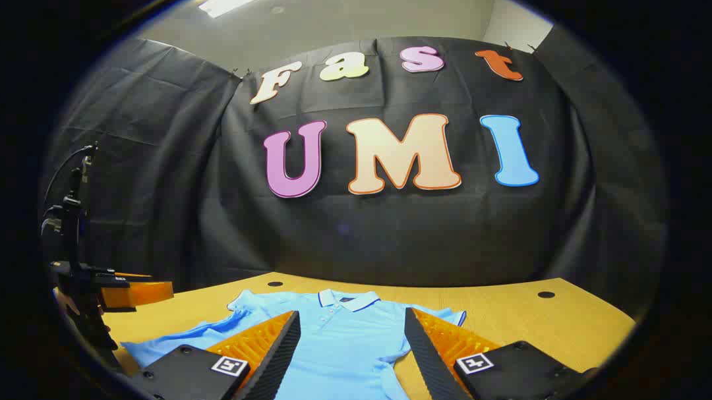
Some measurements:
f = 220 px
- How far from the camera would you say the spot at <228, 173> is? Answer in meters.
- Approximately 0.82m.
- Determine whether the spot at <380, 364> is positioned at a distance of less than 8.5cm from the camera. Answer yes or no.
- No.
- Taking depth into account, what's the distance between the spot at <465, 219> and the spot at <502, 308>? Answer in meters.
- Approximately 0.32m.
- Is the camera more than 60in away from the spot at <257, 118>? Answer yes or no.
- No.
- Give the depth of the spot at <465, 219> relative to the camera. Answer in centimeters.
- Approximately 58cm.
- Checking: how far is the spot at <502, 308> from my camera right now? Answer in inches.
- Approximately 13in.
